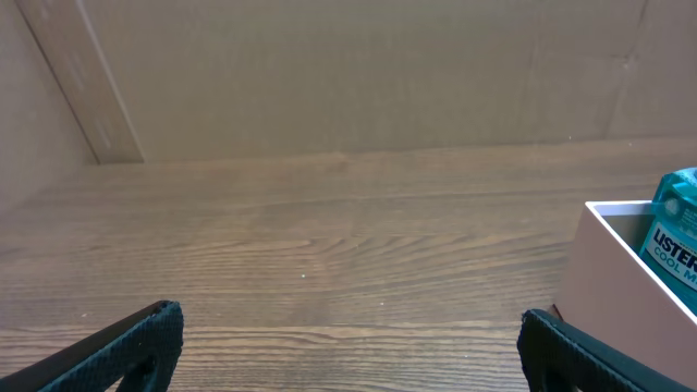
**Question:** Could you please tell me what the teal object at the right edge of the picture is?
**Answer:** A Listerine mouthwash bottle

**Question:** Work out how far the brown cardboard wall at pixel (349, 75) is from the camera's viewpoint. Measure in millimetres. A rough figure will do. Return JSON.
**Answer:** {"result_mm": 544}

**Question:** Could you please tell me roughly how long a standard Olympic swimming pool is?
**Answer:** A standard Olympic swimming pool is 50 metres long.

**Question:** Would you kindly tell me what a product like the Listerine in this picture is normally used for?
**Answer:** Rinsing the mouth

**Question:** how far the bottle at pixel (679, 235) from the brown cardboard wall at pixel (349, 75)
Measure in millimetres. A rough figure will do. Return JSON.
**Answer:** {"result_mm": 440}

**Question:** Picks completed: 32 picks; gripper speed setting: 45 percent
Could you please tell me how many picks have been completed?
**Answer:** So far, 32 picks have been completed.

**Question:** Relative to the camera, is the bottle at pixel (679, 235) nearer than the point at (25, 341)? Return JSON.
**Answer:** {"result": true}

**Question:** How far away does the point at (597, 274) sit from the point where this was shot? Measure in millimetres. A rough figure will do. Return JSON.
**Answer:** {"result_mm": 228}

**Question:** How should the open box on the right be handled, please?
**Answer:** Gently, keeping it upright

